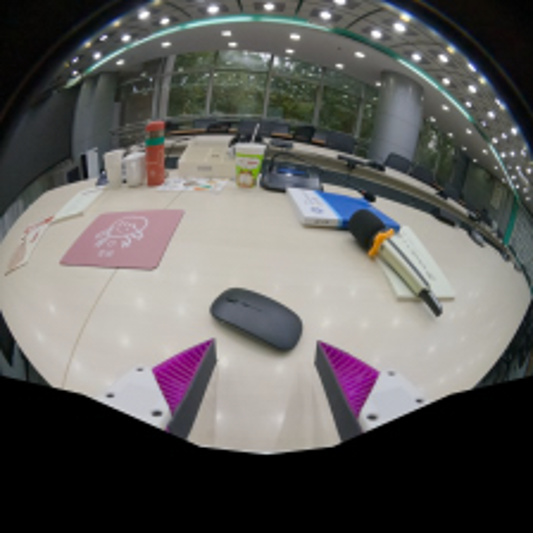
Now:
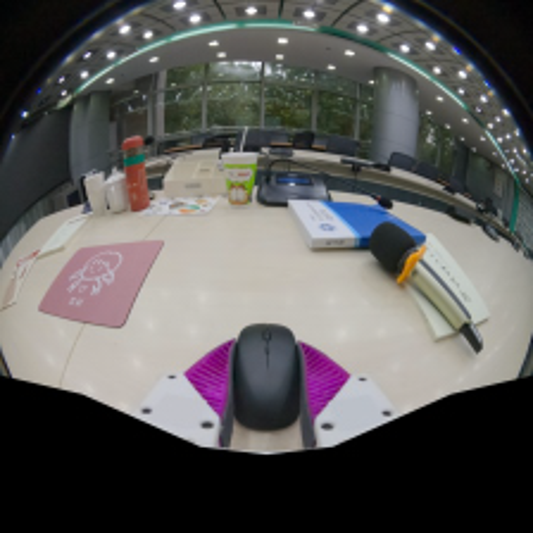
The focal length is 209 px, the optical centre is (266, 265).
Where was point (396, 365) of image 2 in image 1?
[362, 307]
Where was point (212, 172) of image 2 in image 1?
[222, 158]
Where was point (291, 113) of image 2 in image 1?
[294, 105]
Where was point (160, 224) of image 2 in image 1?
[178, 198]
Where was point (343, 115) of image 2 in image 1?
[346, 112]
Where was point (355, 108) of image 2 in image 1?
[359, 107]
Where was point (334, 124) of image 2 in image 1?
[336, 120]
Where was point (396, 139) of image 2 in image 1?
[395, 141]
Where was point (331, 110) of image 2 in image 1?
[335, 106]
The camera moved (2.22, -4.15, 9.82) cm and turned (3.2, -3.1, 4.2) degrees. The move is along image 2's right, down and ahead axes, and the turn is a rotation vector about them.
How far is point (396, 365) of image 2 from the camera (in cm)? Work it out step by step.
Same point in image 1: (362, 307)
Lens distortion: too large to triangulate
Depth: about 17.6 cm
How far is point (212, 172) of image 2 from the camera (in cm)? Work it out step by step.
Same point in image 1: (222, 158)
Lens distortion: too large to triangulate
Depth: about 59.0 cm
